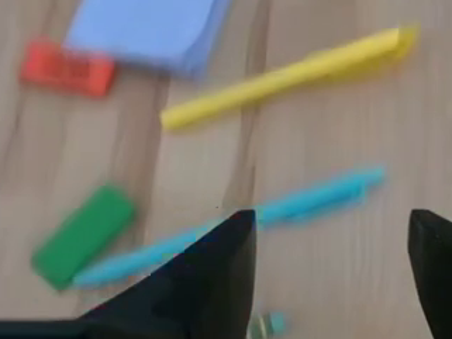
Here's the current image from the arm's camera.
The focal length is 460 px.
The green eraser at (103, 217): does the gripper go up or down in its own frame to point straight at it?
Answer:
Down
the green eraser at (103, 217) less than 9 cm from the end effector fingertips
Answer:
No
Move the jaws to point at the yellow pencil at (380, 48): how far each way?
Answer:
Right 3.6 cm / up 2.2 cm
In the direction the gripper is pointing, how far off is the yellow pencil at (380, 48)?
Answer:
13.6 cm
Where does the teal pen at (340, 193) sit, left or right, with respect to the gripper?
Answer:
Right
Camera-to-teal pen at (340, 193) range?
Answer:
20.8 cm
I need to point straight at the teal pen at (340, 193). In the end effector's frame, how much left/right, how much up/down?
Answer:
Right 1.3 cm / down 3.7 cm
